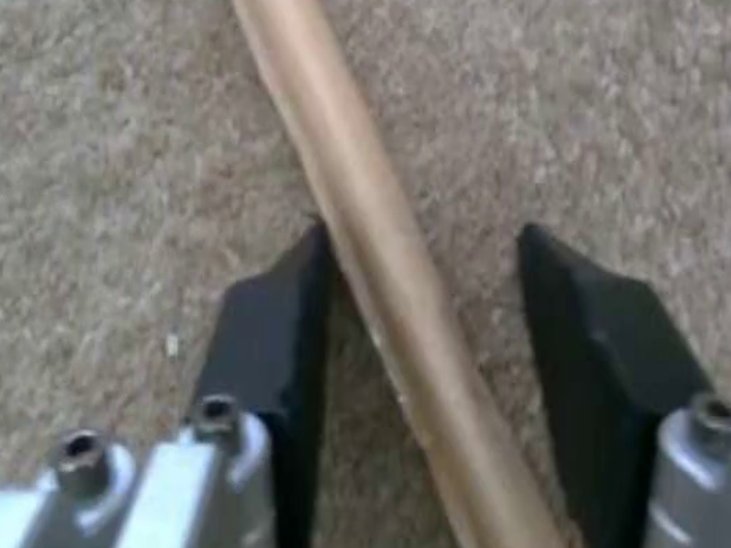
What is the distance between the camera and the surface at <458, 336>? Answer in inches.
4.4
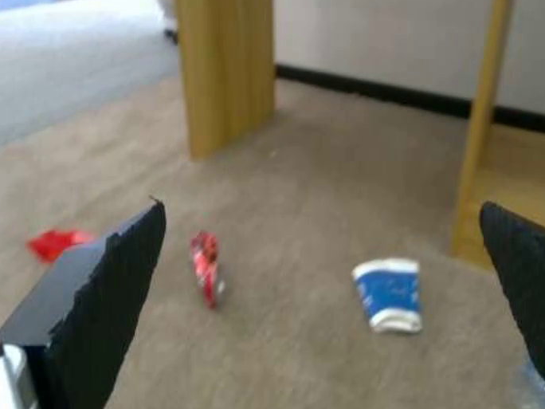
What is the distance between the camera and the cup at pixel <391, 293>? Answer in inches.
23.7
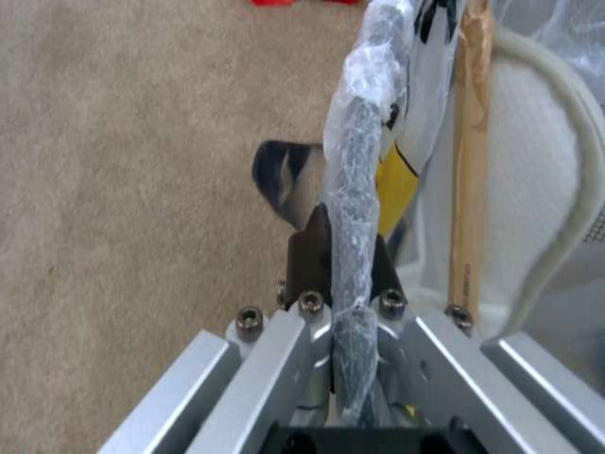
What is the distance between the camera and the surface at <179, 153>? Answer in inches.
17.7
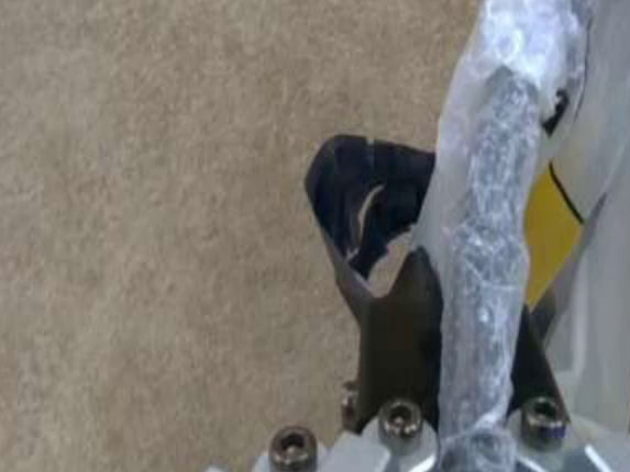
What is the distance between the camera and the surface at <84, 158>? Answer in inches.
18.6
